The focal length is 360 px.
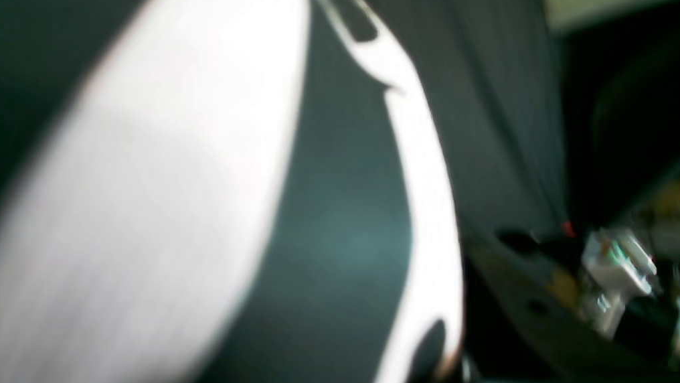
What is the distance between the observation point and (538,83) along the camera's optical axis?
491mm

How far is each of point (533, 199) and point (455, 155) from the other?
0.17 meters

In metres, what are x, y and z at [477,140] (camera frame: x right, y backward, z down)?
(0.164, -0.427, -0.060)

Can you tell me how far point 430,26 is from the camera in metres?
0.38

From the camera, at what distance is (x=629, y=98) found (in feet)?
1.75

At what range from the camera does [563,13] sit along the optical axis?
0.49 m

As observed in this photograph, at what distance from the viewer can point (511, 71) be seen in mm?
458

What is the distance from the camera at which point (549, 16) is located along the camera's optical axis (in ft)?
1.66

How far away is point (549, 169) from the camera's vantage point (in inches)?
20.16

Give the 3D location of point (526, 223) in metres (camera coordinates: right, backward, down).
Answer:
(0.253, -0.483, 0.044)

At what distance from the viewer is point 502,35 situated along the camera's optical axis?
44.6 cm

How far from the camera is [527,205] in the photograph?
0.48m

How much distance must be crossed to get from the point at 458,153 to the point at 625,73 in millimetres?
351

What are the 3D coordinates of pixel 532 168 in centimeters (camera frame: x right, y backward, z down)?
(26.5, -48.9, -3.2)
